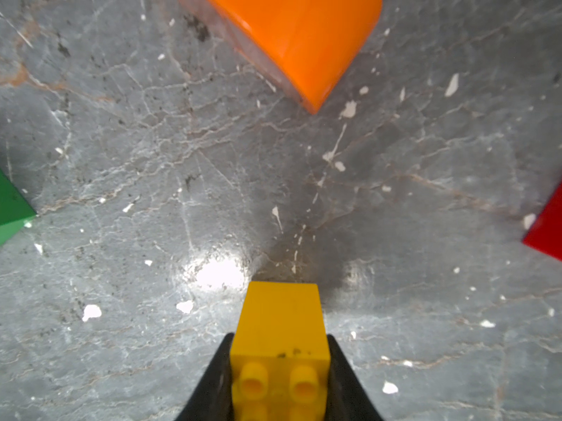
From where this photo was taken, how far away is pixel <362, 377>?

123 mm.

Distance of pixel <357, 207> from the lens?

100 mm.

For this image, determine the depth of pixel <58, 174>.

105 mm.

What distance separates pixel <52, 127> from the camera?

100 mm.

Work out which of pixel <90, 197> and pixel <149, 389> is closer to the camera.

Pixel <90, 197>.

Camera-to-pixel <247, 134> range?

96 mm.

how far between pixel <90, 197> and pixel <58, 174>

16 mm.

